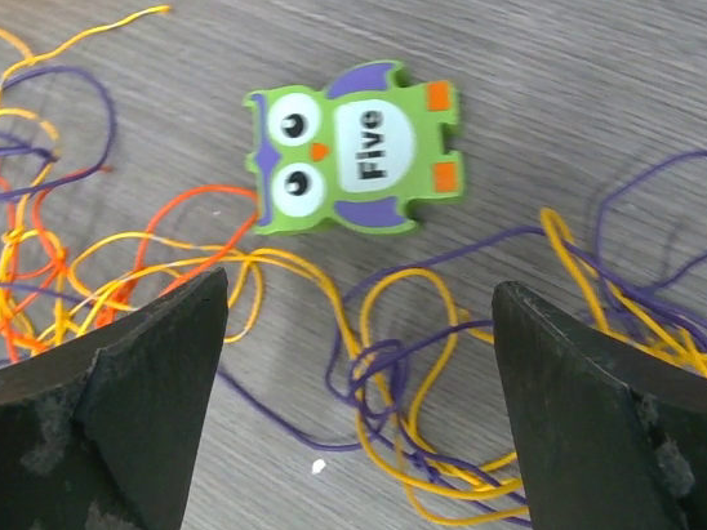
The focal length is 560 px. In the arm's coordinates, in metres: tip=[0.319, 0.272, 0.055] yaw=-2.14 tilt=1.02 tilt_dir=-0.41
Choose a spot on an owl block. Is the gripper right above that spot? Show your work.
Owl block: pixel (351, 160)
Spot straight below the gripper: (389, 291)
Error right in the image ≈ -0.007 m
Error up in the image ≈ 0.041 m
Image right, in the arm's axes = (cos(yaw), sin(yaw)) = (cos(-2.14), sin(-2.14)) = (-0.539, -0.842)
Image up, in the arm's axes = (-sin(yaw), cos(yaw)) = (0.842, -0.539)
Move = error right × image right + error up × image up = -0.007 × (-0.539, -0.842) + 0.041 × (0.842, -0.539) = (0.038, -0.016) m
Target = tip + move = (0.319, 0.272) + (0.038, -0.016) = (0.357, 0.256) m
Distance to move = √(0.038² + (-0.016)²) = 0.041 m
Lined up (within 0.02 m)? 0.041 ≥ 0.02, so no
